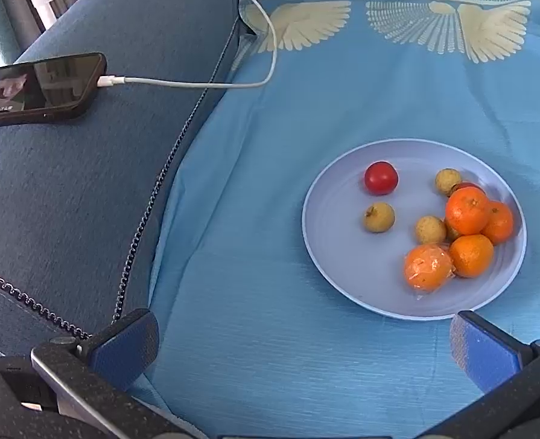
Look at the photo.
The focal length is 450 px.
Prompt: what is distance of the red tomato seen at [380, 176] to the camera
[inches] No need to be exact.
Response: about 16 inches

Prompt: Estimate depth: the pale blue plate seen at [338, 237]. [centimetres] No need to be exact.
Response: about 39 centimetres

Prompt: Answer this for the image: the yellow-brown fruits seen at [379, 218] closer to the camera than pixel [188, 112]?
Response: yes

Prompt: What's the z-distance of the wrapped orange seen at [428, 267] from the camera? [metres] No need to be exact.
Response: about 0.32 metres

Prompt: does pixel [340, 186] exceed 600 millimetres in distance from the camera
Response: no

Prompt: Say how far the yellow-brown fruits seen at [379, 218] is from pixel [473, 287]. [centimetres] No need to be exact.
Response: about 10 centimetres

